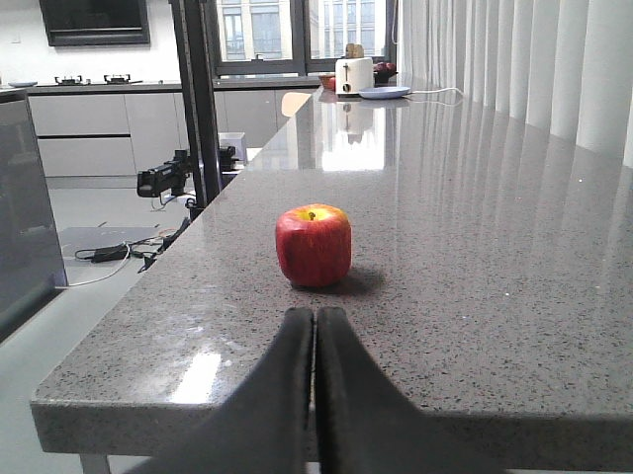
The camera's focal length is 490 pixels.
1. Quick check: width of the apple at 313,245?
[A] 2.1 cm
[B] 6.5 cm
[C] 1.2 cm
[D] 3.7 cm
[B]
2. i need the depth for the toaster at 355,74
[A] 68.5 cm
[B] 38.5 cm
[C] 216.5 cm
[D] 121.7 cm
[C]
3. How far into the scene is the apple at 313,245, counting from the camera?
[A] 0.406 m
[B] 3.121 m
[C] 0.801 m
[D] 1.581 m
[A]
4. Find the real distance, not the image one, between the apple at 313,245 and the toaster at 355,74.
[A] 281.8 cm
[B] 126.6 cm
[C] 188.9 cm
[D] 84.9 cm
[C]
